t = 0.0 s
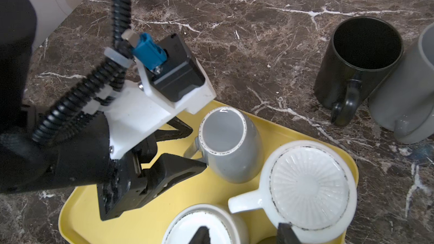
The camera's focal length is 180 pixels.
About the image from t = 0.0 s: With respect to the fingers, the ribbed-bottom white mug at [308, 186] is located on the right.
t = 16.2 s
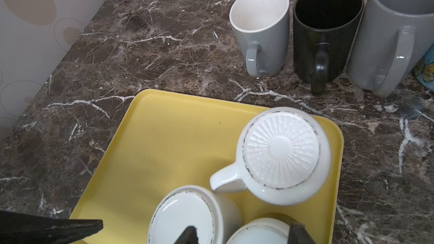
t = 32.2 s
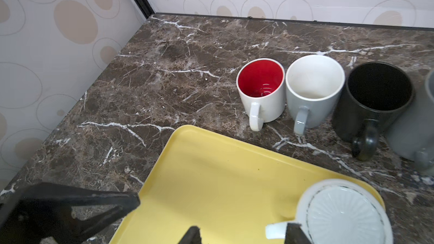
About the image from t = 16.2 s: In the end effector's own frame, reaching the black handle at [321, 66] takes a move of 9.4 cm to the right, 5.3 cm up and 16.3 cm forward.
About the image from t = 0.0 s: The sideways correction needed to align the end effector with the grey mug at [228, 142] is 1.3 cm to the left.
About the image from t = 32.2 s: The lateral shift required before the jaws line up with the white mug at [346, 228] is 10.6 cm to the right.
